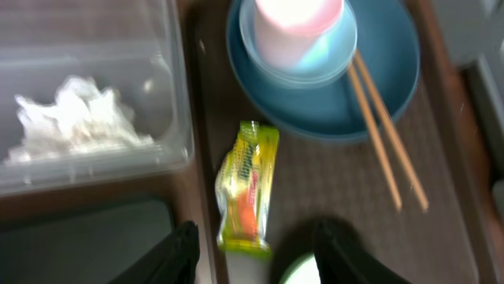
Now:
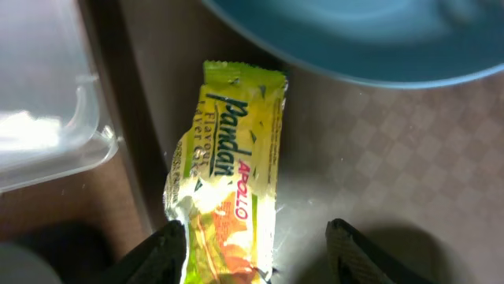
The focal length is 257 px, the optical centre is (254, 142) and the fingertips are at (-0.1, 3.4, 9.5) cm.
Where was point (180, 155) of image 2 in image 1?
[226, 165]
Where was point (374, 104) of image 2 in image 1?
[320, 151]
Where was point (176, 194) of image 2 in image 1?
[221, 184]
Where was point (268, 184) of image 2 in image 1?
[267, 184]
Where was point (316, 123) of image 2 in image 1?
[291, 158]
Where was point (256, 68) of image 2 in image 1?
[265, 127]
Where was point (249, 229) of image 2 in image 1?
[254, 210]
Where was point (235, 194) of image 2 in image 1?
[249, 190]
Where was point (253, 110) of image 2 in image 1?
[263, 147]
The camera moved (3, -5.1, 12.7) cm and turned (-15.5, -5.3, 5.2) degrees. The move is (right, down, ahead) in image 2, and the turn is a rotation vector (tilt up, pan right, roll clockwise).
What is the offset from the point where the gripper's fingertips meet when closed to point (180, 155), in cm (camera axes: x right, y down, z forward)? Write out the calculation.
Match in image 1: (226, 165)
Lens distortion: small
Without the rotation = (226, 165) rotated by (15.5, 5.3, -5.2) degrees = (249, 96)
Shift in x = 249 - 180 = 69 px
Pixels from centre = 249 - 254 = -5 px
Depth = (focal length * move right - pixels from centre * move ahead) / shift = (257 * 3 - (-5) * 12.7) / 69 = (771 - (-63.5)) / 69 = 834.5 / 69 = 12.1 cm
Right of the camera = (x - centre x) * depth / focal length = (180 - 254) * 12.1 / 257 = -3.5 cm
Down from the camera = (y - centre y) * depth / focal length = (155 - 142) * 12.1 / 257 = 0.6 cm
Offset = (right, down, depth) - fingertips = (-3.5, 0.6, 12.1) - (-0.1, 3.4, 9.5) = (-3.4, -2.8, 2.6) cm
Between the fingers? no
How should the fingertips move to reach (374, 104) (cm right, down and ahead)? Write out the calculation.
Match in image 1: (320, 151)
Lens distortion: small
Without the rotation = (320, 151) rotated by (15.5, 5.3, -5.2) degrees = (346, 72)
Shift in y = 72 - 104 = -32 px
Pixels from centre = 72 - 142 = -70 px
Depth = (focal length * move down - pixels from centre * move ahead) / shift = (257 * (-5.1) - (-70) * 12.7) / (-32) = (-1310.7 - (-889)) / (-32) = -421.7 / (-32) = 13.2 cm
Right of the camera = (x - centre x) * depth / focal length = (374 - 254) * 13.2 / 257 = 6.2 cm
Down from the camera = (y - centre y) * depth / focal length = (104 - 142) * 13.2 / 257 = -2.0 cm
Offset = (right, down, depth) - fingertips = (6.2, -2.0, 13.2) - (-0.1, 3.4, 9.5) = (6.3, -5.4, 3.7) cm
Between the fingers? no
